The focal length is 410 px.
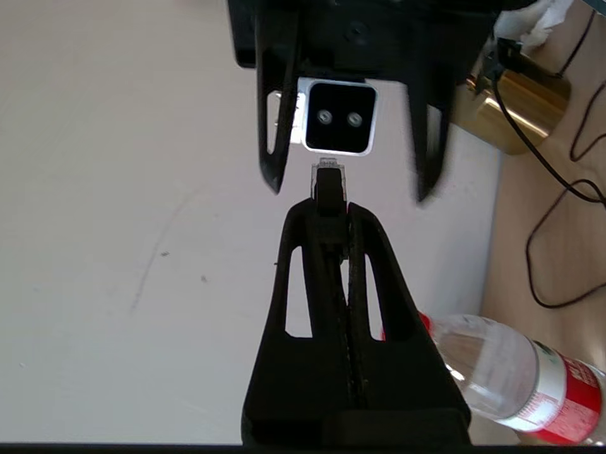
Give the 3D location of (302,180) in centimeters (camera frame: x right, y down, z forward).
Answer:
(-0.1, -5.5, 49.4)

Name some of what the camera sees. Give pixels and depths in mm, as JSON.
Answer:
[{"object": "plug", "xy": [329, 176], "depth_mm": 120}]

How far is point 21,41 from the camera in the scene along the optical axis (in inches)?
17.43

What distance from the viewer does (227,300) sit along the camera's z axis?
415 millimetres

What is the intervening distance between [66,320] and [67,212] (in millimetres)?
105

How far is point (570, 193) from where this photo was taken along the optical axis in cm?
45.9

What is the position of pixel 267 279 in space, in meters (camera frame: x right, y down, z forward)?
(-0.038, 0.056, 0.437)

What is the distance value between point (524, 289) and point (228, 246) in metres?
0.334

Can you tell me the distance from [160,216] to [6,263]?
0.143 meters

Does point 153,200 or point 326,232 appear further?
point 153,200

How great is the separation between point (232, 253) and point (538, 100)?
16.76 inches

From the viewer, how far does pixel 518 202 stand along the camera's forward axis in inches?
20.94

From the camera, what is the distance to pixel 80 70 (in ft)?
1.482

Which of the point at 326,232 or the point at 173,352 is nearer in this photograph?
the point at 326,232

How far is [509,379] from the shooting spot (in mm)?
268

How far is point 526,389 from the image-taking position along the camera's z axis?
26.8cm

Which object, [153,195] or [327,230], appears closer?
[327,230]

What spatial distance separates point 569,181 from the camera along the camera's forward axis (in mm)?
467
